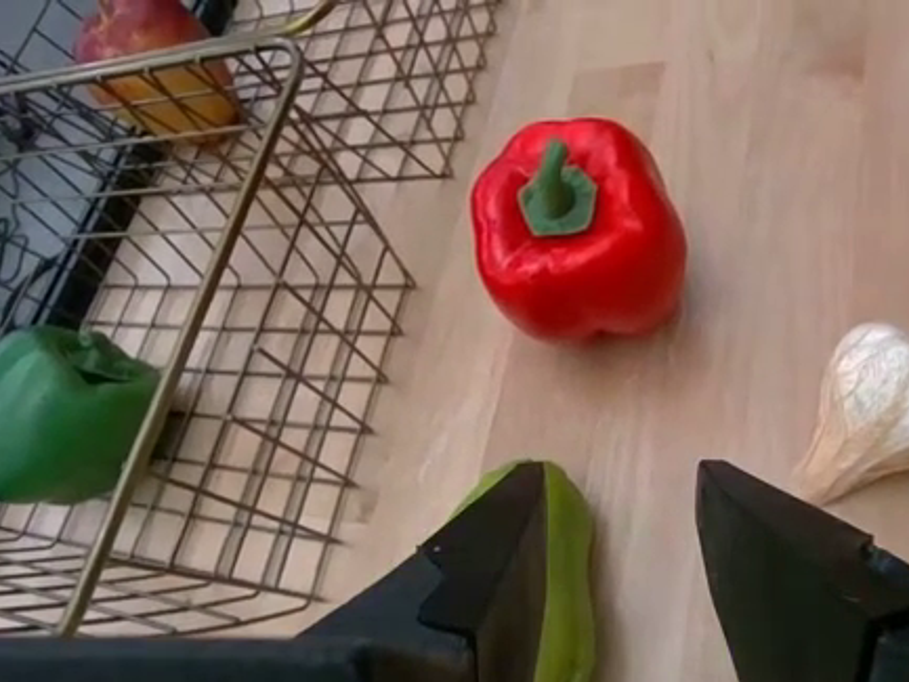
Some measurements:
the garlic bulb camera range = 0.202 meters
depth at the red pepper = 0.232 meters
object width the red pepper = 0.071 meters
